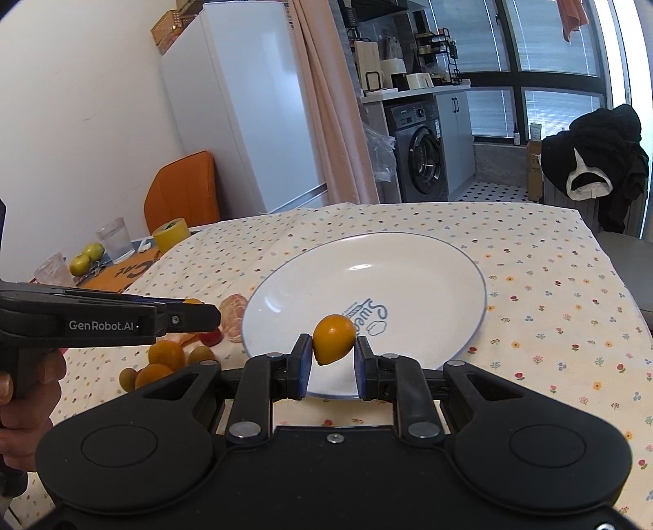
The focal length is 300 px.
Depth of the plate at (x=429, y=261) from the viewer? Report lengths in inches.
11.4
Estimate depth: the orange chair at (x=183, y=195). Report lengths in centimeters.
115.8
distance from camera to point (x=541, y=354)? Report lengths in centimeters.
18.8
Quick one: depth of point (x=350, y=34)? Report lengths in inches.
51.2
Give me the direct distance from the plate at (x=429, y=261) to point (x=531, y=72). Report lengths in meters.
2.580
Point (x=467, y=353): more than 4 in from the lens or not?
Yes
